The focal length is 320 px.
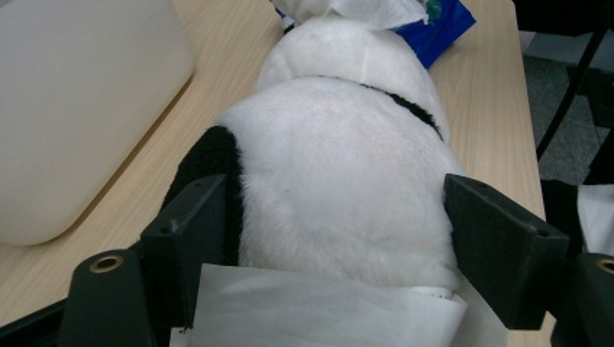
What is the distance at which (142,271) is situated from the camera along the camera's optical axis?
0.06m

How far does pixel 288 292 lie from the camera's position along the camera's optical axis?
0.08 m

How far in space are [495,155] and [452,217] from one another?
0.667ft

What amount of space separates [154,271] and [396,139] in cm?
7.9

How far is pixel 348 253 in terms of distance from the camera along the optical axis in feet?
0.29

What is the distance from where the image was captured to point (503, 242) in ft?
0.24

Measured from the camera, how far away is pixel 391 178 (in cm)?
9.6

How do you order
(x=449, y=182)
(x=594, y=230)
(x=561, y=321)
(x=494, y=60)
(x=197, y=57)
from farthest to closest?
(x=197, y=57), (x=494, y=60), (x=594, y=230), (x=449, y=182), (x=561, y=321)

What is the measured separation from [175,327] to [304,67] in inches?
5.45

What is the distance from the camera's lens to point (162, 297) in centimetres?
6.4

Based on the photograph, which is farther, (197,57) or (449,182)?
(197,57)

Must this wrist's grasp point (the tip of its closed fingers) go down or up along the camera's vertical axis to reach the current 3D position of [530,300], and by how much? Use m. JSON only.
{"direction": "down", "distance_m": 0.019}

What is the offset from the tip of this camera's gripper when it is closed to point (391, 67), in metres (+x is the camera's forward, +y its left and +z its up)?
(0.048, -0.034, 0.062)

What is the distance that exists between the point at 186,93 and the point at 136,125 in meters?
0.08

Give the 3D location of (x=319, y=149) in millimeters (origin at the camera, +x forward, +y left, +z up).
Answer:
(98, -4, 7)

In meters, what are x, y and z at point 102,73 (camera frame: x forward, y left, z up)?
(0.238, 0.156, 0.077)

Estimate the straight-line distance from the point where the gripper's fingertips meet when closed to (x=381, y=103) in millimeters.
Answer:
39

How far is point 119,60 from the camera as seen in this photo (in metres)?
0.25

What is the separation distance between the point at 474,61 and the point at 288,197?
328mm

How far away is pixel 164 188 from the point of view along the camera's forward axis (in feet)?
0.88

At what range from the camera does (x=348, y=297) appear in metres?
0.08

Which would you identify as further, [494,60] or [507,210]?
[494,60]

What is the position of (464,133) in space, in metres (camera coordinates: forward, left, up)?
(0.277, -0.139, 0.035)

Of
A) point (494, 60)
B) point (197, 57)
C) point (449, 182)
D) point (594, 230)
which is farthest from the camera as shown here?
point (197, 57)

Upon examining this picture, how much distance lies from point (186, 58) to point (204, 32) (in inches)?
4.13

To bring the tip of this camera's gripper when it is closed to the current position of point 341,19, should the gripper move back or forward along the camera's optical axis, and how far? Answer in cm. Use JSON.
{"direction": "forward", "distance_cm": 6.2}

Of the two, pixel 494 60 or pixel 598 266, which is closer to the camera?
pixel 598 266
